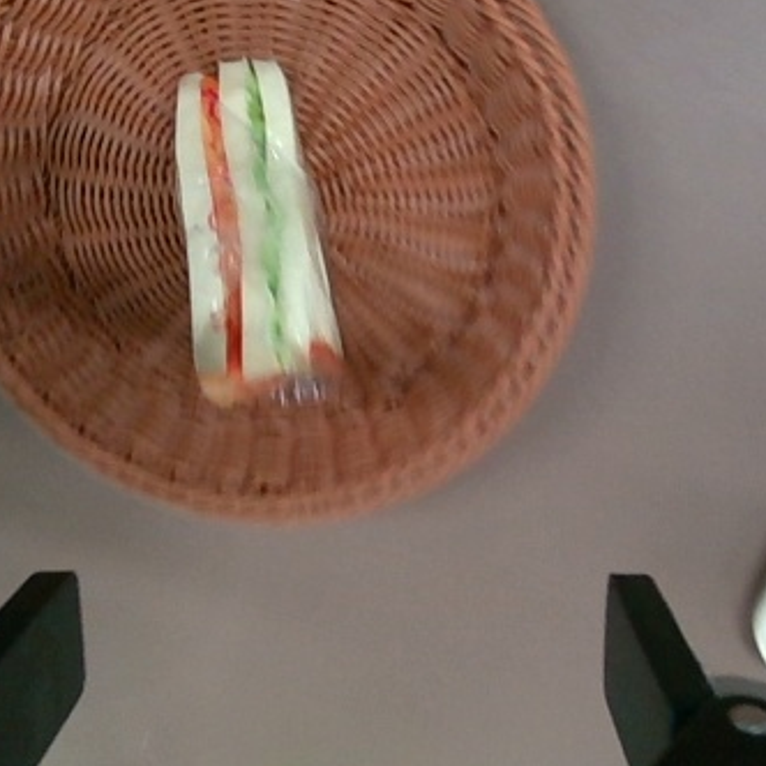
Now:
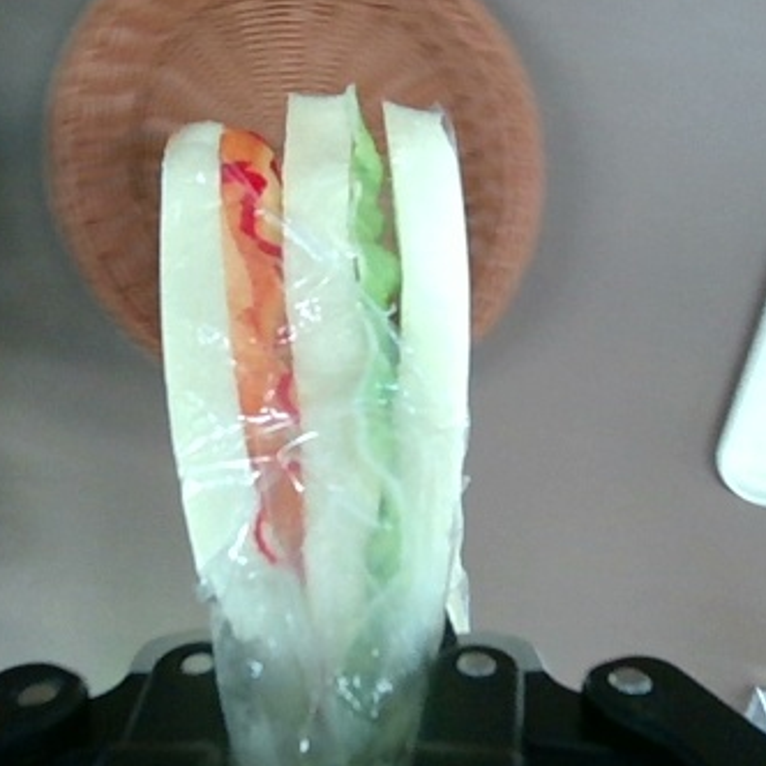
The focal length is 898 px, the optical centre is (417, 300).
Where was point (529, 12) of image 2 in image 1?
[592, 36]
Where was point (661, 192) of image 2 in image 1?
[728, 285]
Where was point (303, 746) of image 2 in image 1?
moved
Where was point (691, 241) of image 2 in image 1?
[757, 350]
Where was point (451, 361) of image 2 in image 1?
moved
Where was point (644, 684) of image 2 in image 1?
on the gripper
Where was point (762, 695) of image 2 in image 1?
out of view
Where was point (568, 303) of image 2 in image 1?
[593, 411]
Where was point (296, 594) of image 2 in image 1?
moved
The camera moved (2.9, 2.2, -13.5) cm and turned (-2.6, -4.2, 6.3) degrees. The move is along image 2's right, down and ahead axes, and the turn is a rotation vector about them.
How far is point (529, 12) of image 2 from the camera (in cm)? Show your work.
Match in image 1: (592, 36)
Lens distortion: small
With the camera's turn undone = (592, 36) rotated by (2.6, 4.2, -6.3) degrees = (631, -36)
Parallax in x = 631 - 529 = 102 px
Pixels from centre = 631 - 417 = 214 px
Depth = (focal length * move right - pixels from centre * move ahead) / parallax = (898 * 2.9 - 214 * (-13.5)) / 102 = (2604.2 - (-2889)) / 102 = 5493.2 / 102 = 53.9 cm
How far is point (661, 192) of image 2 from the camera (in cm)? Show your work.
Match in image 1: (728, 285)
Lens distortion: small
With the camera's turn undone = (728, 285) rotated by (2.6, 4.2, -6.3) degrees = (799, 204)
Parallax in x = 799 - 661 = 138 px
Pixels from centre = 799 - 417 = 382 px
Depth = (focal length * move right - pixels from centre * move ahead) / parallax = (898 * 2.9 - 382 * (-13.5)) / 138 = (2604.2 - (-5157)) / 138 = 7761.2 / 138 = 56.2 cm
